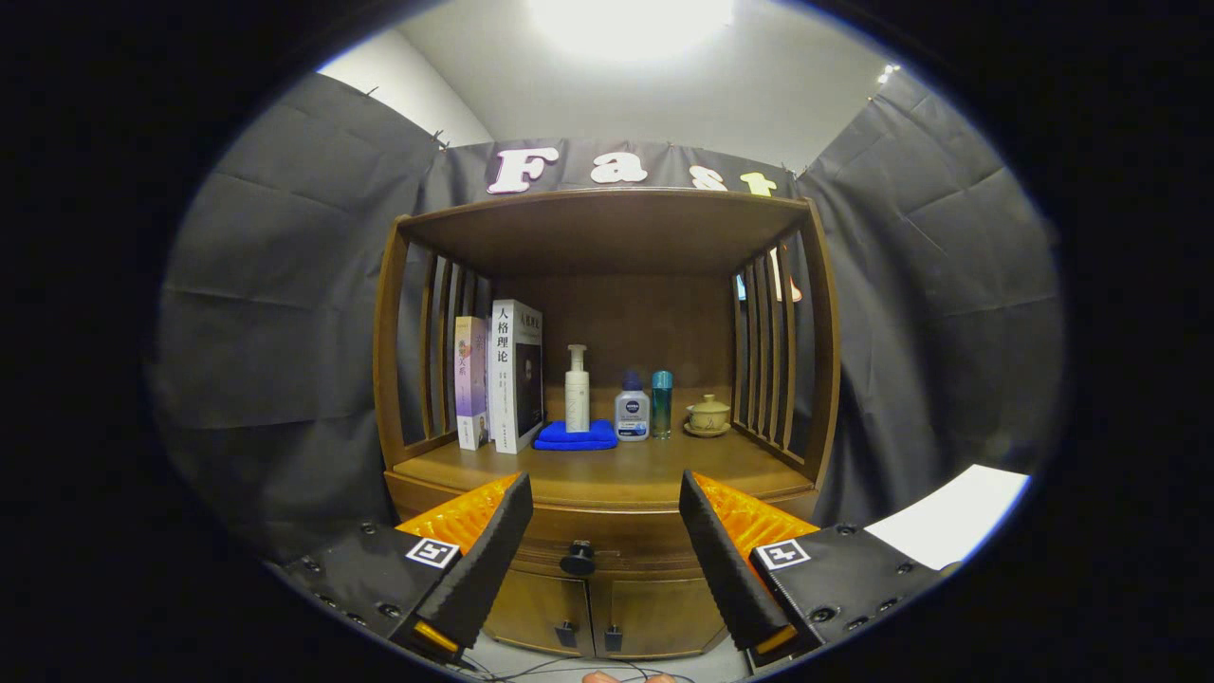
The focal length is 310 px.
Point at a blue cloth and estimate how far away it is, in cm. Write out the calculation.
Pixel: (554, 439)
Endpoints: (535, 437), (614, 434)
Size in the image = √((614 - 535)² + (437 - 434)²) = 79 px
True size ≈ 12.7 cm
Depth = focal length · true size / size in the image = 310 · 12.7 / 79 = 49.8 cm
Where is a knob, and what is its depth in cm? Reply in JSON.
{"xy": [575, 563], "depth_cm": 24.7}
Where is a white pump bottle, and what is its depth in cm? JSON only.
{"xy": [575, 378], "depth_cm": 53.9}
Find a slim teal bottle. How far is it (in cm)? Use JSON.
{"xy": [664, 380], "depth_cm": 53.3}
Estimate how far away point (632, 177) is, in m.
1.101
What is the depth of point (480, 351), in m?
0.464
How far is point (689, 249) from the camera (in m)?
0.492
